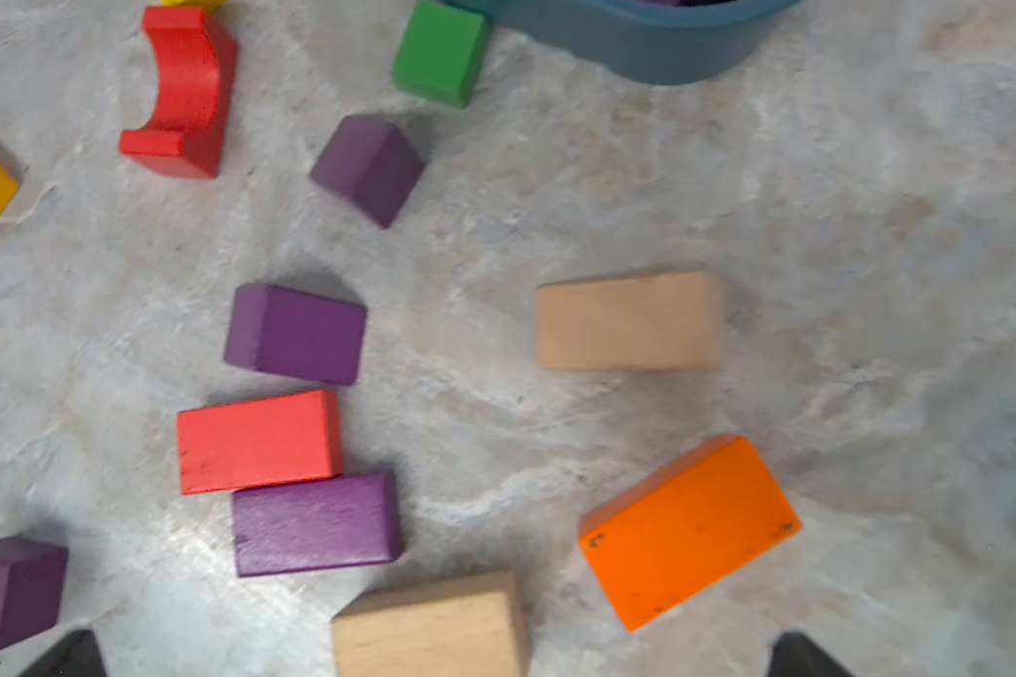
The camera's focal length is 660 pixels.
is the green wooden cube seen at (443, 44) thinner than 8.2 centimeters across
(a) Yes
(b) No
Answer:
a
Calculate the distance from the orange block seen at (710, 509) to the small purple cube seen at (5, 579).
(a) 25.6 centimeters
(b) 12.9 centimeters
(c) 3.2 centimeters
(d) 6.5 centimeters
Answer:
a
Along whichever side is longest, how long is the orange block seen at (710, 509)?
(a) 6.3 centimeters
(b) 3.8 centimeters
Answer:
a
